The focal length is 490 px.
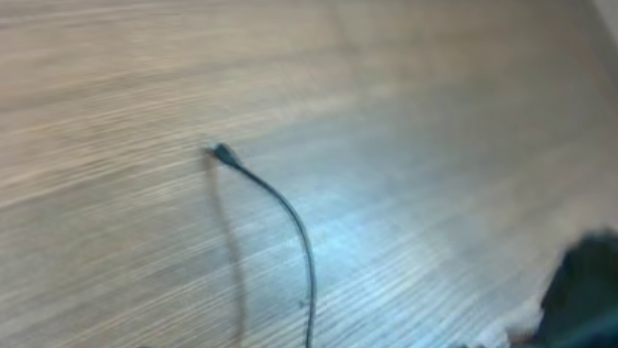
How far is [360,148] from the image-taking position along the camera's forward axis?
0.417 metres

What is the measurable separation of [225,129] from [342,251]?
0.125 m

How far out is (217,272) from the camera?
12.15 inches

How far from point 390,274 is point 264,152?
5.44 inches

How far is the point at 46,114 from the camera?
0.924 feet

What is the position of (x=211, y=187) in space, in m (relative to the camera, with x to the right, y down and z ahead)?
(-0.065, 0.009, 0.327)

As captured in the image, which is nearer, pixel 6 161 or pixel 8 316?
pixel 8 316

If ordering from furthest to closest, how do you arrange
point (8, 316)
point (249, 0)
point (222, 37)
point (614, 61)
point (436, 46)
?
point (614, 61) > point (436, 46) > point (249, 0) > point (222, 37) > point (8, 316)

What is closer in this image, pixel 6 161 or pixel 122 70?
pixel 6 161

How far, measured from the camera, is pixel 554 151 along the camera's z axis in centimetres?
59.7

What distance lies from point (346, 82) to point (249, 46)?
94mm

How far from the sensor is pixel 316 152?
38.8 centimetres

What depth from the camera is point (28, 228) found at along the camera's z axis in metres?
0.255

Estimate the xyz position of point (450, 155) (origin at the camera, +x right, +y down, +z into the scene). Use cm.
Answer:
(13.4, -1.7, 48.1)

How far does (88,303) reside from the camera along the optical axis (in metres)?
0.260

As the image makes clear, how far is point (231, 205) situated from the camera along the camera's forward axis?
0.331m

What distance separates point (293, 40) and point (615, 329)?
12.23 inches

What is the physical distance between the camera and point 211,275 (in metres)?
0.305

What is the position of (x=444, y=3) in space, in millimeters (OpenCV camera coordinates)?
(148, -188, 564)

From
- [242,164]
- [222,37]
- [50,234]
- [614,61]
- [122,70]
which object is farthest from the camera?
[614,61]

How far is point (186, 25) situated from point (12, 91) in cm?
13.1

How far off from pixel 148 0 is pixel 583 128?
56.1 centimetres

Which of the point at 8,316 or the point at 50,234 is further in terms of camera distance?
the point at 50,234
